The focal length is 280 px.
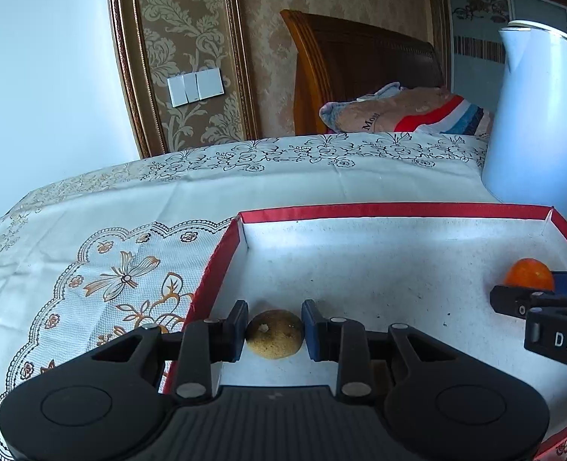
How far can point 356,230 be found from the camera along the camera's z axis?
215 millimetres

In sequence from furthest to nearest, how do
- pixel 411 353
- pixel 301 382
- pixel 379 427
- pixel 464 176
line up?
1. pixel 464 176
2. pixel 301 382
3. pixel 411 353
4. pixel 379 427

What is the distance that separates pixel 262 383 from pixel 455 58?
12.389ft

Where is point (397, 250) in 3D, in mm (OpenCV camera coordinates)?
(91, 15, 211)

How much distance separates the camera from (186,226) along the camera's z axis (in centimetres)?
27.4

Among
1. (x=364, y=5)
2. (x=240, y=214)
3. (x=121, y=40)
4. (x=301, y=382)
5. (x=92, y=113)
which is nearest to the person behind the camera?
(x=301, y=382)

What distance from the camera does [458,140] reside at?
0.446m

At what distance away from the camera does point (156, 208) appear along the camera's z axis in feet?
1.026

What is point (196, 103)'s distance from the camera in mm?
755

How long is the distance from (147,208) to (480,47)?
367.9 cm

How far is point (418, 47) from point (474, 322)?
2.187 m

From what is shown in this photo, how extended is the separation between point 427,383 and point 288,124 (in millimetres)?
1147

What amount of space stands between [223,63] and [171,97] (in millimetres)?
207

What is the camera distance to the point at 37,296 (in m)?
0.198

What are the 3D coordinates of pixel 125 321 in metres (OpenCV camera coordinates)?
(-0.116, 0.066, 0.176)

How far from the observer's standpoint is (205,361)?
0.073 metres

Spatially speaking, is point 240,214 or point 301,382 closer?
point 301,382

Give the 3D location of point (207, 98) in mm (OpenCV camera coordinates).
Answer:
(-228, -405, 775)

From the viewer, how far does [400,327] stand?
93 mm

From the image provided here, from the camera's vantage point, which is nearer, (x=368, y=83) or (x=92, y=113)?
(x=92, y=113)

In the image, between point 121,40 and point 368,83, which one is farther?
point 368,83

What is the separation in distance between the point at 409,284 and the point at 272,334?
109 millimetres

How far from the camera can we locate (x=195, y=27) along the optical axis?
0.643 metres
